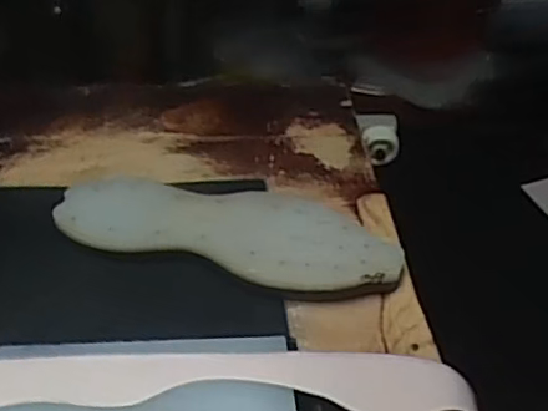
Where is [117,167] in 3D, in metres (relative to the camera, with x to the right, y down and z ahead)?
(-0.156, -0.038, 0.689)

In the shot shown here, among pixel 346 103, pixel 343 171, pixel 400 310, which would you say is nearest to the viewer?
pixel 400 310

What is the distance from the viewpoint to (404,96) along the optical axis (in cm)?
178.8

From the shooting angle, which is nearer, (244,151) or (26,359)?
(26,359)

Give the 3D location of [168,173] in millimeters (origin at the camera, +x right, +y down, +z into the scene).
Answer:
(-105, -32, 687)

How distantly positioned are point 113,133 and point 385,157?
303mm

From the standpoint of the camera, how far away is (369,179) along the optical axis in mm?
673

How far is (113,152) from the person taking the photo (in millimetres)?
700

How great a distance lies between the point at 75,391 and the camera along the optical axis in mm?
448

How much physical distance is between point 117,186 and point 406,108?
1294mm

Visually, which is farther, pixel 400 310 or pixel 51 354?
pixel 400 310

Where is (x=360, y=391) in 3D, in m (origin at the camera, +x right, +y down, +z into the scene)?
(0.056, 0.121, 0.450)

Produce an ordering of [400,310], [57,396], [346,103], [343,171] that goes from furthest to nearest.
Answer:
[346,103]
[343,171]
[400,310]
[57,396]

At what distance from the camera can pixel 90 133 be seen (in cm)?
71.6

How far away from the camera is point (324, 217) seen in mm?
594

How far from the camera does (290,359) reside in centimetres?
47.4

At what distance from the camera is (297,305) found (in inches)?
21.74

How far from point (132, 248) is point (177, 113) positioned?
0.738 ft

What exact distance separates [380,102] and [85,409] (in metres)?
1.464

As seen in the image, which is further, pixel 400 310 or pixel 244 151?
pixel 244 151

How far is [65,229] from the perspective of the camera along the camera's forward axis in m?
0.581

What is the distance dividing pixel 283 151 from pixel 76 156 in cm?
21.0

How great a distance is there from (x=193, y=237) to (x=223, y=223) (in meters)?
0.027
